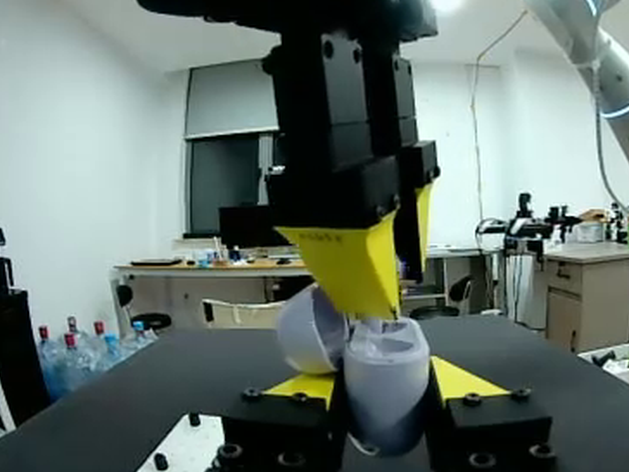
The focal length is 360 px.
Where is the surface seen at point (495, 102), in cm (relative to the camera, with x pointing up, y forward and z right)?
(119.7, 279.2, 156.9)

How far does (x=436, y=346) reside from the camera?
523 millimetres

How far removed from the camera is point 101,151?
2317 mm

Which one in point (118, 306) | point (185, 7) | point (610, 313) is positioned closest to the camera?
point (185, 7)

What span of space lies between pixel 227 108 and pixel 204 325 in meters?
1.896

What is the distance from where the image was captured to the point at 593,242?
1962mm

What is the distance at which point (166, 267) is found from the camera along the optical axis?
7.852 feet

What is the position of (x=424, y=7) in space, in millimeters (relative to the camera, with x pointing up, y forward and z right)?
(70, 92, 30)

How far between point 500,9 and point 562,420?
8.727ft

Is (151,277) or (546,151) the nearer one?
(546,151)

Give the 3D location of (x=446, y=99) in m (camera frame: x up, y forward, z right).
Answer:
(1.193, 2.846, 1.113)

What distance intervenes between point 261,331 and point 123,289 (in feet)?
6.276

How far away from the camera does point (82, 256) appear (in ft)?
6.940

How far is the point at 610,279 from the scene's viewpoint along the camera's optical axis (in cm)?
134.0

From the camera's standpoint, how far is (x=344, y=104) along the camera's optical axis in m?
0.077

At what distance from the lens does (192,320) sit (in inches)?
116.79

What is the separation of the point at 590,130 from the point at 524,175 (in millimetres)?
858

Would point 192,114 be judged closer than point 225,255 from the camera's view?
No

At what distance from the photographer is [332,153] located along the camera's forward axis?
74mm

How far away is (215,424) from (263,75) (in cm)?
319.6

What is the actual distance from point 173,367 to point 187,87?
3231 millimetres

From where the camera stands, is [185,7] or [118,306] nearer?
[185,7]

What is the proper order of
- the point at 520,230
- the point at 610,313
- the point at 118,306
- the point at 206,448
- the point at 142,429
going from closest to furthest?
the point at 206,448 < the point at 142,429 < the point at 610,313 < the point at 520,230 < the point at 118,306
